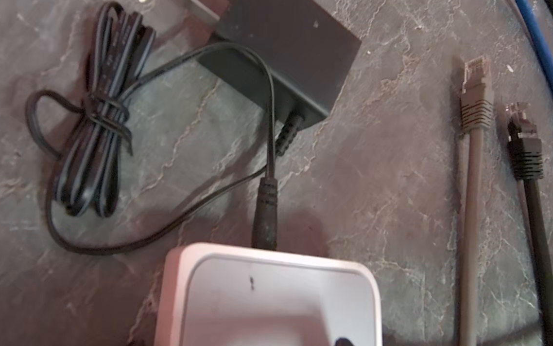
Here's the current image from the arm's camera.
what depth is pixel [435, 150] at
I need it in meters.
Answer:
Seen from the camera, pixel [435, 150] lies at a depth of 0.181 m.
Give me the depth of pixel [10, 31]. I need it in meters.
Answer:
Measured from the camera, pixel [10, 31] is 0.095 m away.
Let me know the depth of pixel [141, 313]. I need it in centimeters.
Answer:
The distance from the camera to pixel [141, 313] is 9.8 cm.
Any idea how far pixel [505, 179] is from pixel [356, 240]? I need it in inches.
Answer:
Measured point to point, pixel [505, 179] and pixel [356, 240] are 4.6 in apart.
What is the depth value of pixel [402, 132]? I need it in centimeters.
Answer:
The z-distance from the camera to pixel [402, 132] is 17.1 cm.
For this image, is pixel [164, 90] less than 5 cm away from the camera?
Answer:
No
